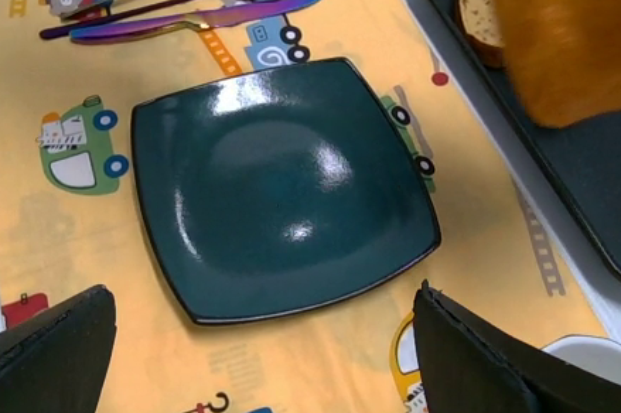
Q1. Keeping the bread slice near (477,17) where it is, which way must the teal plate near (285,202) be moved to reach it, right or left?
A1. Right

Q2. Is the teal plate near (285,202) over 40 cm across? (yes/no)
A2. No

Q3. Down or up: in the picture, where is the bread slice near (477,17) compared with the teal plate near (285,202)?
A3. Up

